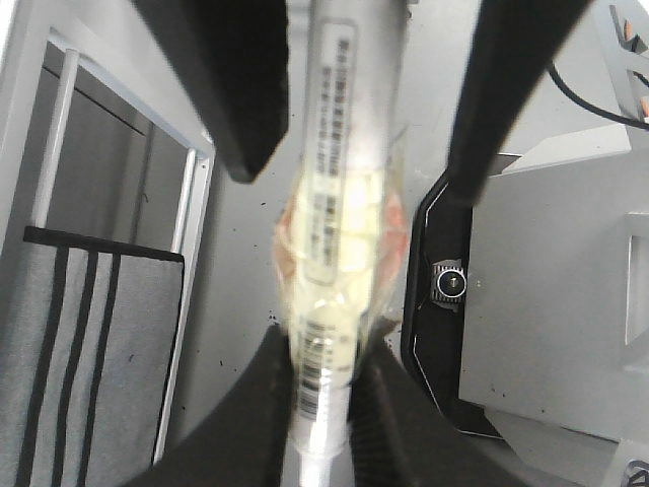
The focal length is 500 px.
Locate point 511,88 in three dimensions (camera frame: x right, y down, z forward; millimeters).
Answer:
(24, -17, 65)

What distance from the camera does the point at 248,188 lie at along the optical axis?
107.9 cm

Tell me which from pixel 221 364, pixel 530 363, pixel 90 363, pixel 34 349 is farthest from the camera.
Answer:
pixel 221 364

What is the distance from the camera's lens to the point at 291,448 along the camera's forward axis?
11.9 centimetres

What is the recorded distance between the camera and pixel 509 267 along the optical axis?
2.347 ft

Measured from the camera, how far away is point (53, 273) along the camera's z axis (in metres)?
0.377

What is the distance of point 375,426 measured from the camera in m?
0.084

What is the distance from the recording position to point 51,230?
1.224ft

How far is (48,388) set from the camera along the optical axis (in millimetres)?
385

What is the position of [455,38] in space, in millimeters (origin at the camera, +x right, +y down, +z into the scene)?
(284, -402, 1093)

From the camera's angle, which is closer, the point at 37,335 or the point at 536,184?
the point at 37,335

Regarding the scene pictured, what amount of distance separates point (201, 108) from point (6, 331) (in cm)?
34.4

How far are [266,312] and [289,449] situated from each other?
3.061ft

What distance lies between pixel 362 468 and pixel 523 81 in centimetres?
7.3

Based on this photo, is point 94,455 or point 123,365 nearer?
point 94,455

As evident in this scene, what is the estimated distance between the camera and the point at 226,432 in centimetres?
7.2

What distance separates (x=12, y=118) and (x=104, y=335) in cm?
22.6

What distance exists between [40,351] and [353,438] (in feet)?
1.139

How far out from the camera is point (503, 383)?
0.678m

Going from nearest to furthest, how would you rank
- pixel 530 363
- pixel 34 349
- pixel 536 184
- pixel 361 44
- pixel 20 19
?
pixel 361 44
pixel 20 19
pixel 34 349
pixel 530 363
pixel 536 184

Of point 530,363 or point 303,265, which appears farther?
point 530,363

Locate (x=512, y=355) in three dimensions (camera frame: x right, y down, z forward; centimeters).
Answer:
(24.9, 17.5, 66.8)

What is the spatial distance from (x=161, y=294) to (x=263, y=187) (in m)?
0.538
